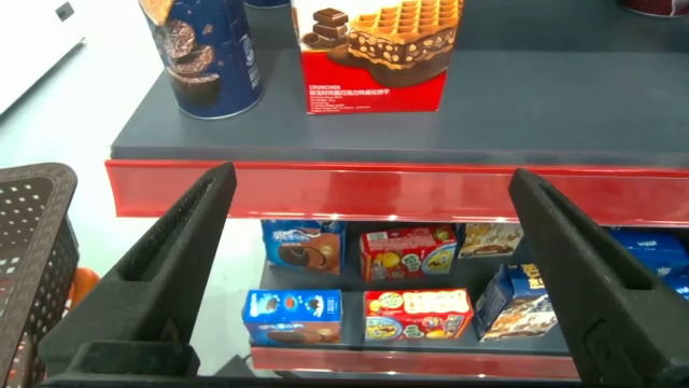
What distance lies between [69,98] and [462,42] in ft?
7.67

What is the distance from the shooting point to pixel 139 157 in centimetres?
24.0

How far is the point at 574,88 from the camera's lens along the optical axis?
0.28m

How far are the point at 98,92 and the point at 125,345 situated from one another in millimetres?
2421

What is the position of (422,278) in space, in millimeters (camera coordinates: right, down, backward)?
(135, 139, -612)

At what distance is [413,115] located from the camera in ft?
0.83

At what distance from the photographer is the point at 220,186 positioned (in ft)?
0.37

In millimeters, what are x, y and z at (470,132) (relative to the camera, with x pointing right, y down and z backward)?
(87, -46, -243)

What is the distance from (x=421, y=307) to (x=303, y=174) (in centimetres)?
34.5

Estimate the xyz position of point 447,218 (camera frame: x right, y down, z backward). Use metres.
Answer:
(0.070, 0.014, -0.242)

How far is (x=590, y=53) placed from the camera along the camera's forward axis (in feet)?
1.02

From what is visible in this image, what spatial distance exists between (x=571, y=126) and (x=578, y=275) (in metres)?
0.20

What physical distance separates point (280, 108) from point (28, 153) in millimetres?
2069

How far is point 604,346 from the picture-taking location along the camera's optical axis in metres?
0.08

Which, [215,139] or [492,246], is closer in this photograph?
[215,139]

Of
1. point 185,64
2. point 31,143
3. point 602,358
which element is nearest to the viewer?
point 602,358

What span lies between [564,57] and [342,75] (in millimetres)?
210

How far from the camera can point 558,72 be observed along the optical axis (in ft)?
0.95

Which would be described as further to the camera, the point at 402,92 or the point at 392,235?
the point at 392,235

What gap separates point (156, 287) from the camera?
79 millimetres

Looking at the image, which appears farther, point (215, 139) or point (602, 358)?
point (215, 139)

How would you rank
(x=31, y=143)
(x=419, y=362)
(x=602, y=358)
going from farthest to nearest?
(x=31, y=143), (x=419, y=362), (x=602, y=358)

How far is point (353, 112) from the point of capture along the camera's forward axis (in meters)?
0.25
